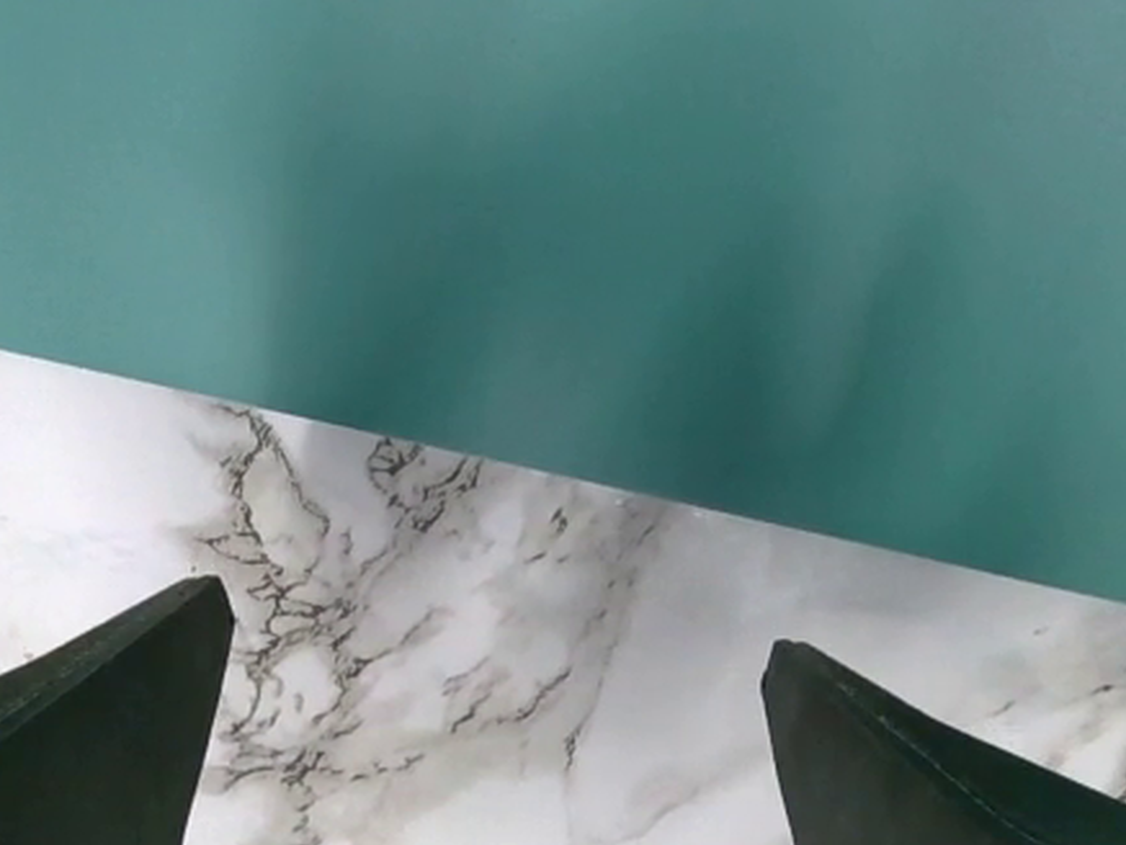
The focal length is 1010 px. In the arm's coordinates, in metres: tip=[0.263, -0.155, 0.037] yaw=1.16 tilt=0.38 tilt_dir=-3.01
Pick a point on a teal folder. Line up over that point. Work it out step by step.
Teal folder: at (910, 227)
Where the gripper would land: (517, 571)
Gap right in the image ≈ 0.052 m
Gap up in the image ≈ 0.062 m
Image right, in the arm's axes = (cos(yaw), sin(yaw)) = (cos(1.16), sin(1.16)) = (0.399, 0.917)
Image up, in the arm's axes = (-sin(yaw), cos(yaw)) = (-0.917, 0.399)
Move = gap right × image right + gap up × image up = 0.052 × (0.399, 0.917) + 0.062 × (-0.917, 0.399) = (-0.036, 0.072) m
New position = tip + move = (0.263, -0.155) + (-0.036, 0.072) = (0.227, -0.083) m
Distance to move = √((-0.036)² + 0.072²) = 0.080 m
Lined up already (within 0.02 m)? 0.080 ≥ 0.02, so no
